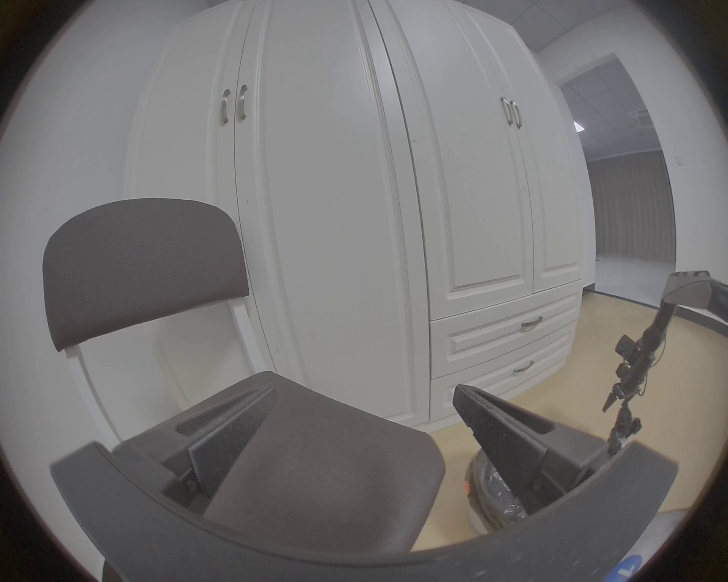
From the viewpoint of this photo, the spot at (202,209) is 29cm away.
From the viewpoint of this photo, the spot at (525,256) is 49cm away.
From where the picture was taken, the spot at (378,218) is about 41cm away.
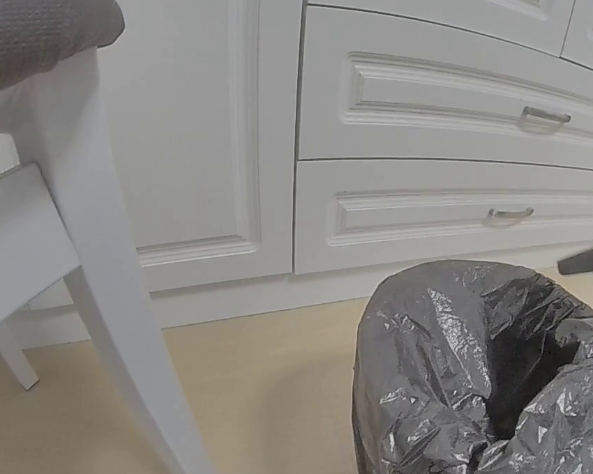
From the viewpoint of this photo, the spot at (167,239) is 48cm away.
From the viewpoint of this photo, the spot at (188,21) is 35cm away.
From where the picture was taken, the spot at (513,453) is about 13cm away.
